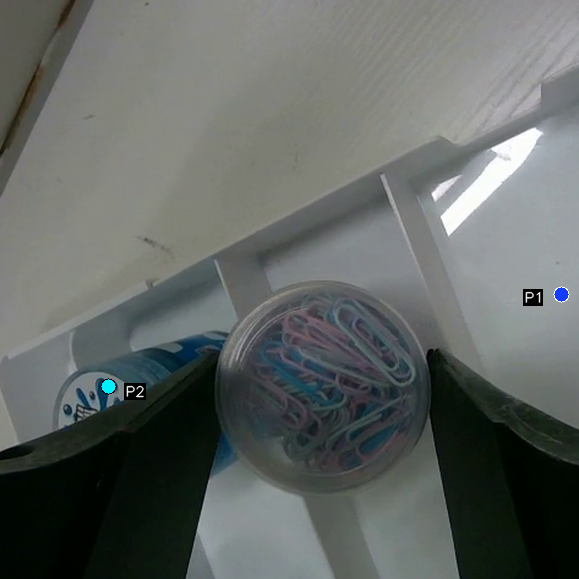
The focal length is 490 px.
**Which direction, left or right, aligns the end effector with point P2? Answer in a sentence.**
To line up with point P2, the gripper must shift left.

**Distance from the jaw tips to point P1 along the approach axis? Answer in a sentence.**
In the gripper's forward direction, the gap from the tips to point P1 measures 3.3 cm.

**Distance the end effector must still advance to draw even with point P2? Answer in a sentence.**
Ignoring sideways offset, point P2 is ahead of the fingertips along the gripper's axis by 0.9 cm.

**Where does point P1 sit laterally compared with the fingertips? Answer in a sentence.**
The TCP must translate sideways to align with point P1, by 8.5 cm to the right.

